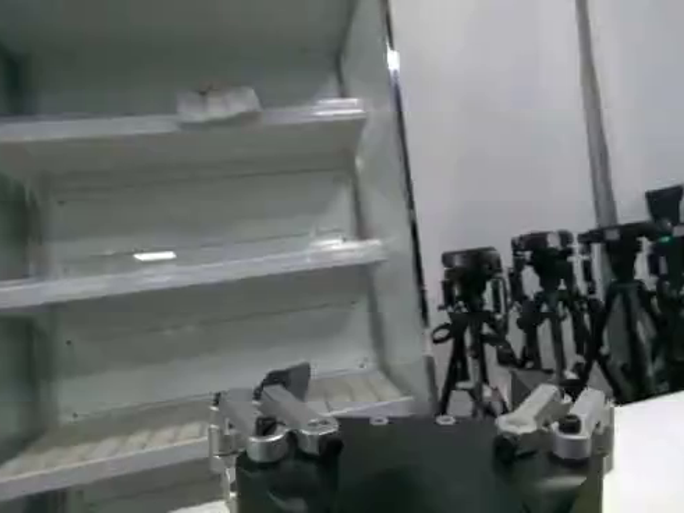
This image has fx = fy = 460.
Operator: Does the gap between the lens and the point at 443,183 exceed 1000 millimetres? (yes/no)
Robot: Yes
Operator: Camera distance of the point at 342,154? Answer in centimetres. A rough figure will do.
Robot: About 145 centimetres
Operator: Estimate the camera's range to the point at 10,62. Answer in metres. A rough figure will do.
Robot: About 1.32 metres
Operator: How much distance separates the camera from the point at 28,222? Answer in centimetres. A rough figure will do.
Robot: About 131 centimetres
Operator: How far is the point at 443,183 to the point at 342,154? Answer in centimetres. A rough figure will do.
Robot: About 47 centimetres
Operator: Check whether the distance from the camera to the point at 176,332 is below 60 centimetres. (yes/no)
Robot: No
